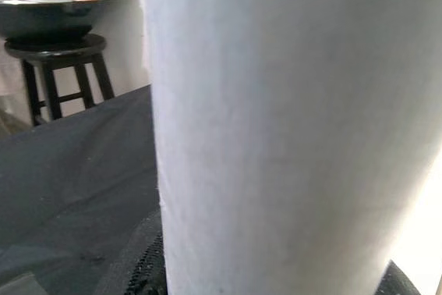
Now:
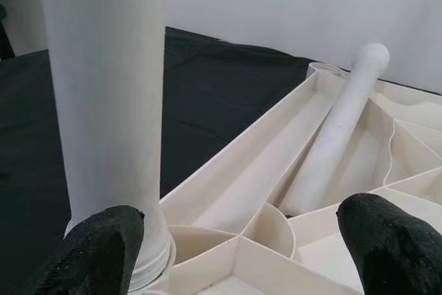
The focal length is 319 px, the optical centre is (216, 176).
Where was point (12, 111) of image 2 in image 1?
[107, 171]
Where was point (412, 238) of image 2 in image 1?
on the gripper
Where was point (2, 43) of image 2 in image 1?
[101, 71]
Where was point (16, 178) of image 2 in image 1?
[109, 264]
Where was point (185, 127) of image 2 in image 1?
hidden
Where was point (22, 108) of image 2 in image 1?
[117, 167]
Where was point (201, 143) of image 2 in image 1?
hidden
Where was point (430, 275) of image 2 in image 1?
on the gripper
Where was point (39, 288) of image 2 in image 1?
on the gripper
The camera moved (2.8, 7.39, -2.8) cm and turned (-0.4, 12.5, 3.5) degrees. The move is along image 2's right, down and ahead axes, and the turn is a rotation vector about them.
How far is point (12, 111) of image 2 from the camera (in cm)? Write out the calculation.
In image 1: (107, 171)
Lens distortion: small
Corrected for the turn = (107, 171) rotated by (0.4, -12.5, -3.5) degrees = (21, 178)
Parallax in y = 178 − 111 = 67 px
Pixels from centre = 178 − 176 = 2 px
Depth = (focal length × move down − pixels from centre × move ahead) / parallax = (319 × 7.39 − 2 × (-2.8)) / 67 = (2357.41 − (-5.6)) / 67 = 2363.01 / 67 = 35.3 cm
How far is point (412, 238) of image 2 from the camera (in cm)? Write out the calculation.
In image 1: it moves with the camera, so can't triangulate
Estimated depth ≈ 6.9 cm
